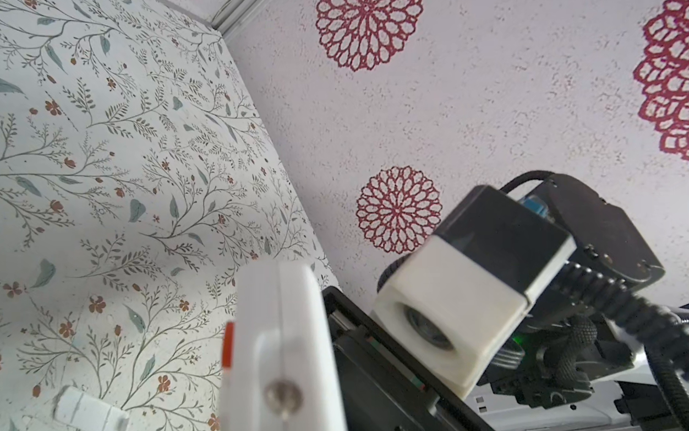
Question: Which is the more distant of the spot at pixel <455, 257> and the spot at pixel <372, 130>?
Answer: It's the spot at pixel <372, 130>.

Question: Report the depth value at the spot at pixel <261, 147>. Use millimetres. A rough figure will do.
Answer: Estimated at 742 mm.

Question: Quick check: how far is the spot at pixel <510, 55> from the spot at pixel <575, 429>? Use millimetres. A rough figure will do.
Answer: Somewhere around 662 mm.

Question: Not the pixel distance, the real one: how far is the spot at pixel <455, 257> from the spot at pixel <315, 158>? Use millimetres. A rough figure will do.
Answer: Around 738 mm.

